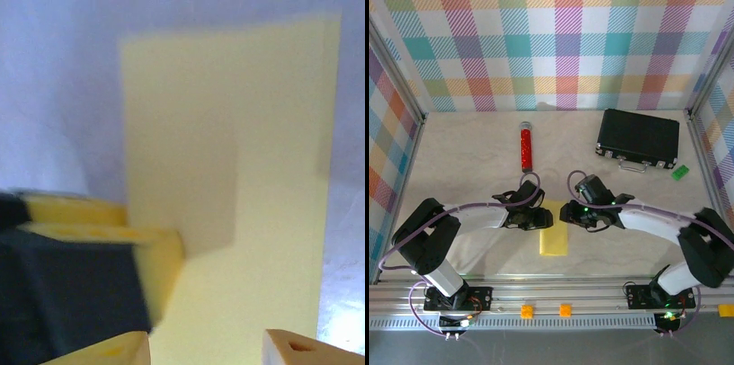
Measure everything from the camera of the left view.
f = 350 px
To line up on the paper at [274, 180], the camera view shows the gripper should go up.
As far as I can tell, the paper at [274, 180] is 14.0 centimetres from the camera.
The lateral shift required before the jaws line up with the paper at [274, 180] is 2.8 centimetres to the right.
